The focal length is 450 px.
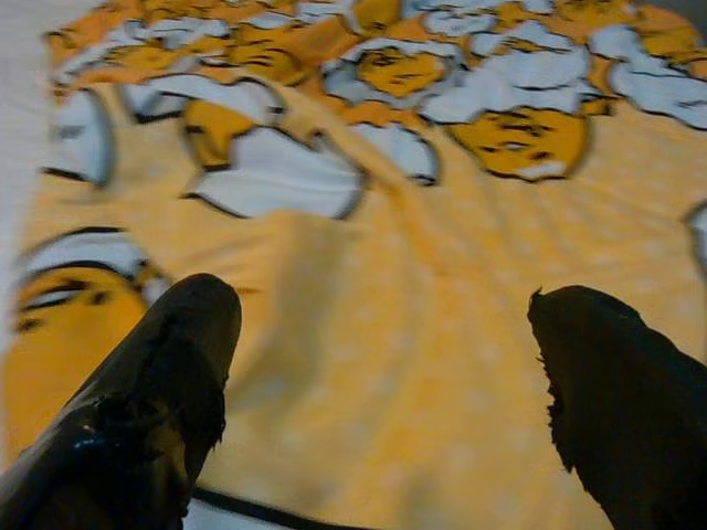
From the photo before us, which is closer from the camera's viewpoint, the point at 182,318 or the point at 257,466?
the point at 182,318

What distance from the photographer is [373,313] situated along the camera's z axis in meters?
0.247

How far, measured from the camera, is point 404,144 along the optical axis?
393 millimetres

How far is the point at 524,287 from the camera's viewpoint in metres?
0.270

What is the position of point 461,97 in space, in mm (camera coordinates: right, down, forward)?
(111, -167, 461)

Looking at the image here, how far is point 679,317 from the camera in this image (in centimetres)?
25.0

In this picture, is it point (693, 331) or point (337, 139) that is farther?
point (337, 139)

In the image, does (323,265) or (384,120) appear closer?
(323,265)

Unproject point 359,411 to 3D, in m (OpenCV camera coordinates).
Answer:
(0.003, 0.071, 0.210)

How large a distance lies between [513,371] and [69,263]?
0.266 metres

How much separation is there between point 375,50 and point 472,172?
0.307 meters

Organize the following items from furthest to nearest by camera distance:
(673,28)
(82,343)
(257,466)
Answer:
1. (673,28)
2. (82,343)
3. (257,466)

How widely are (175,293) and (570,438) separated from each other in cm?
8.3

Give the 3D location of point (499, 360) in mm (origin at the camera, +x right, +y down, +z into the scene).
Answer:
(76, 52, 232)

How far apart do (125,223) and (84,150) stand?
0.072m

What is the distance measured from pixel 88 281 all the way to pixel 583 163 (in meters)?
0.369

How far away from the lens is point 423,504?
187mm

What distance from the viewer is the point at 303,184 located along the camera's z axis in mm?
321

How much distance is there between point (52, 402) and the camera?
0.707ft

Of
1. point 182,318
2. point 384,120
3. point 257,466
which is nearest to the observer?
point 182,318

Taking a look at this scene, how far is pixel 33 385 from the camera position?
0.725ft

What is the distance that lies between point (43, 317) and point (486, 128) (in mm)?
367

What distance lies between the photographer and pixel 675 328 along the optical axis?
0.804 feet
